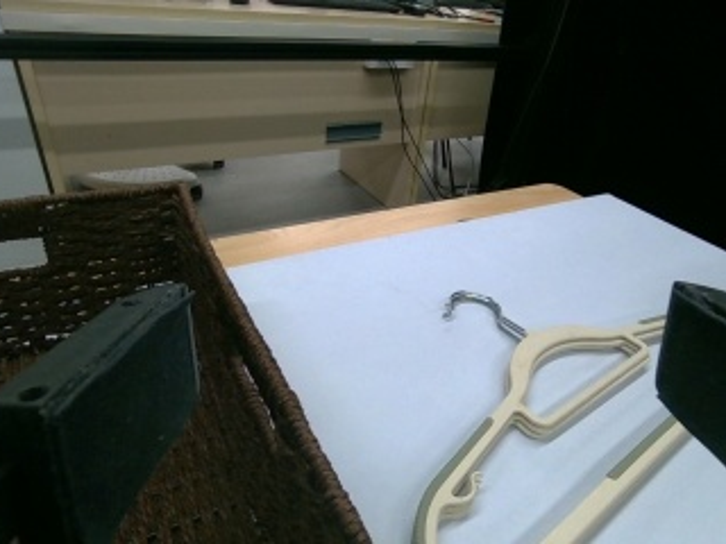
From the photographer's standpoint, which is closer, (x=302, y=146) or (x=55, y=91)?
(x=55, y=91)

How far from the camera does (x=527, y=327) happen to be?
0.44 metres

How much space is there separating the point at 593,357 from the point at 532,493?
0.528 ft

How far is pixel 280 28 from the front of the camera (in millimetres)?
1282

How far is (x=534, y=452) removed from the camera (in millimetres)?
326

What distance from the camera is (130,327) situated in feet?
0.25

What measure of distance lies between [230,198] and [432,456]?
1.82 metres

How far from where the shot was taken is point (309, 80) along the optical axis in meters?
1.50

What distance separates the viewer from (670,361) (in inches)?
3.43

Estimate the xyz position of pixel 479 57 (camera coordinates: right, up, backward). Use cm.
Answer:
(34.1, 62.6, -142.3)

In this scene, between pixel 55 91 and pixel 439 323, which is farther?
pixel 55 91

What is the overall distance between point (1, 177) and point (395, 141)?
1167 mm

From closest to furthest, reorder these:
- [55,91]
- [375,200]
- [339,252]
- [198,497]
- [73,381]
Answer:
[73,381]
[198,497]
[339,252]
[55,91]
[375,200]

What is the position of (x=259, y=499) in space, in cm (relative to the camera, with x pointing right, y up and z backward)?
(-5.3, -11.8, -25.6)

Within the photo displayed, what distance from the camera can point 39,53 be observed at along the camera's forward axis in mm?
902

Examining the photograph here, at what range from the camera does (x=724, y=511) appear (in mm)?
298

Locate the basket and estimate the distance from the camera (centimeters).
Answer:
[64,243], 33.9 centimeters

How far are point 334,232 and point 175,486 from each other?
373 mm
